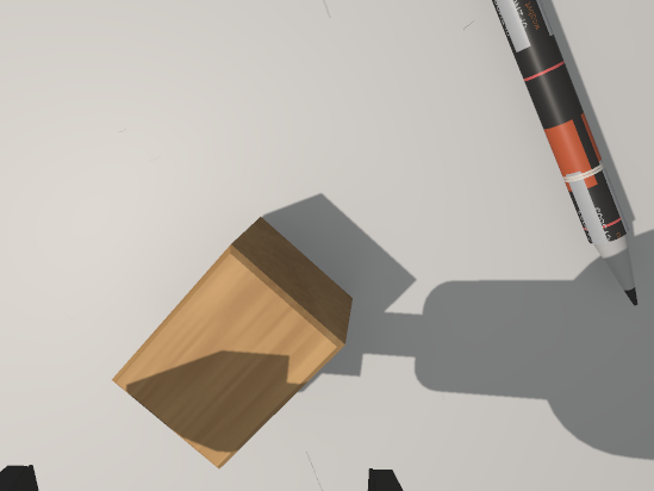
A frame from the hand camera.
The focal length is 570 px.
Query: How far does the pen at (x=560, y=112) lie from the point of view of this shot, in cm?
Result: 14.7 centimetres
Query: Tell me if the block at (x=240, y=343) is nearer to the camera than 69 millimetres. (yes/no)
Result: No
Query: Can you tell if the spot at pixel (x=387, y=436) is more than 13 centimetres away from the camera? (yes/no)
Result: Yes
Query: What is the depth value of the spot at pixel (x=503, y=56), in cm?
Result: 15.5 centimetres
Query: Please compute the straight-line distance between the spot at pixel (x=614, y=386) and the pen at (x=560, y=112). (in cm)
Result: 8.6 centimetres
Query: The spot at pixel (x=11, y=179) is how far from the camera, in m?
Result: 0.177 metres
